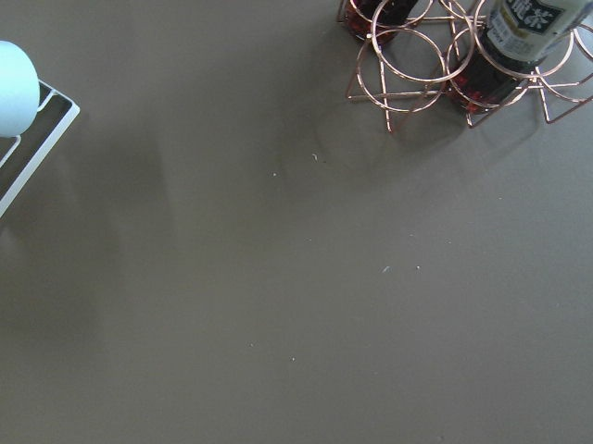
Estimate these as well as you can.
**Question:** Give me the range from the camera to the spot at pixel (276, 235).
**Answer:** 433 mm, roughly.

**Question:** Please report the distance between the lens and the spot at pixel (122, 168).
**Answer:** That's 432 mm.

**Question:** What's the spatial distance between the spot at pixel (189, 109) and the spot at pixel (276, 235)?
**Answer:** About 159 mm apart.

